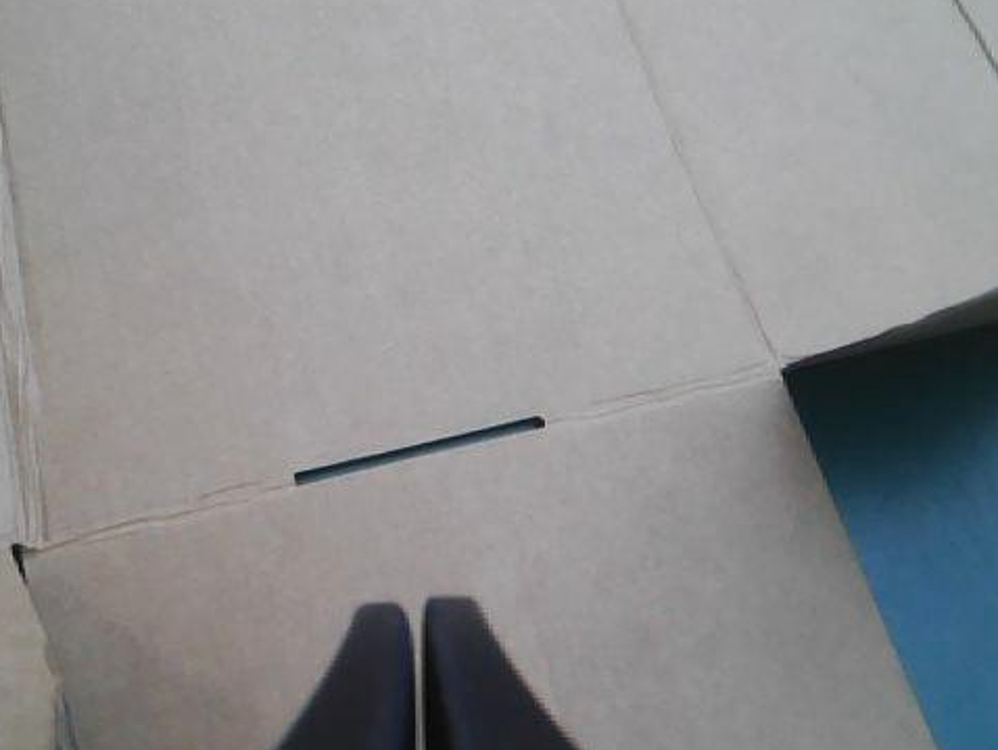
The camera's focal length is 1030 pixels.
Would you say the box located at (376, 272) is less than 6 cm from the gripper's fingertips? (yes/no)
no
